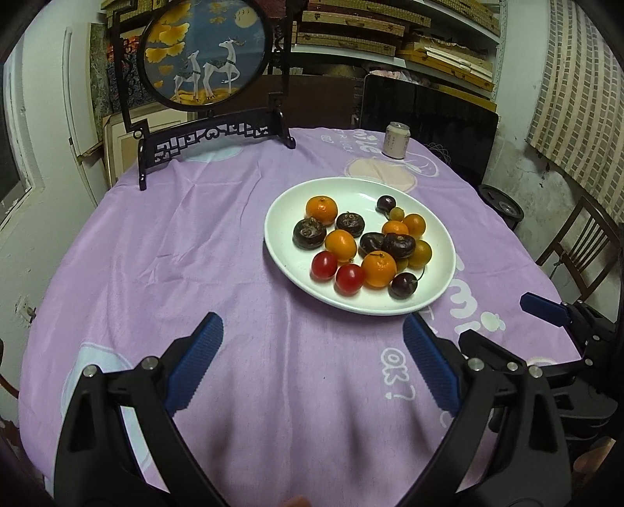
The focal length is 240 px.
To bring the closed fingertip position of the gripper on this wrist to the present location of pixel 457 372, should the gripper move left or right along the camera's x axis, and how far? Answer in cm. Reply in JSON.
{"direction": "right", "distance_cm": 5.1}

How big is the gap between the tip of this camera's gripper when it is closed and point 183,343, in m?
0.07

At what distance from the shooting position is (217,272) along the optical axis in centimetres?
27.0

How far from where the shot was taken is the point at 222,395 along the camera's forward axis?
6.75 inches

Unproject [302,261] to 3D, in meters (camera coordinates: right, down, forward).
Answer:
(-0.011, 0.016, 0.288)

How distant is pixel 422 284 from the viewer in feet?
0.89

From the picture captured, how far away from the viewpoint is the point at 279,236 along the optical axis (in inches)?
11.74

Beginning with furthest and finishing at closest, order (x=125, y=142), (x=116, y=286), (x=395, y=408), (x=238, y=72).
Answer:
(x=125, y=142) > (x=238, y=72) > (x=116, y=286) > (x=395, y=408)

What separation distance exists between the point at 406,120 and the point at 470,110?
475 mm

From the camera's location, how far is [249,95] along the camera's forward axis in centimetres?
103.0

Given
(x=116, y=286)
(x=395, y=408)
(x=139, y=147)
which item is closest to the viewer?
(x=395, y=408)

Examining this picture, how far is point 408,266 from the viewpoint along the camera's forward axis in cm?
29.6

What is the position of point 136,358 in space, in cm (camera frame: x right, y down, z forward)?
(-17.8, 11.3, 17.6)

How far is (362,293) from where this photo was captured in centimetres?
26.1

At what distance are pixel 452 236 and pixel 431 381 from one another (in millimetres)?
343

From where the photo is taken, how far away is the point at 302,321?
238 mm

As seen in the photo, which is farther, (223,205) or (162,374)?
(223,205)

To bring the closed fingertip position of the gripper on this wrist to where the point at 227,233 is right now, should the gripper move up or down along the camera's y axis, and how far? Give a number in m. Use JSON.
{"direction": "up", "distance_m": 0.054}

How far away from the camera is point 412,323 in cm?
10.4

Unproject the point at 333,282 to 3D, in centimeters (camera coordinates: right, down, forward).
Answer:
(2.4, 3.9, 26.8)

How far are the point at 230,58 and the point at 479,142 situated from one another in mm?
1515

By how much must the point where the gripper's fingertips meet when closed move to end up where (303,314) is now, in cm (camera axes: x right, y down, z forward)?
(-0.9, 3.5, 11.4)

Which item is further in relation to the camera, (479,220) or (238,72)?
(238,72)

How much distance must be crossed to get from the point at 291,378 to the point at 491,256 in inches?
14.37

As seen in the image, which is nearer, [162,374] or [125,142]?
[162,374]

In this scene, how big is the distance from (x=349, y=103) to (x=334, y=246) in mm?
1144

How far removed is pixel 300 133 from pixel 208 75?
1.071 ft
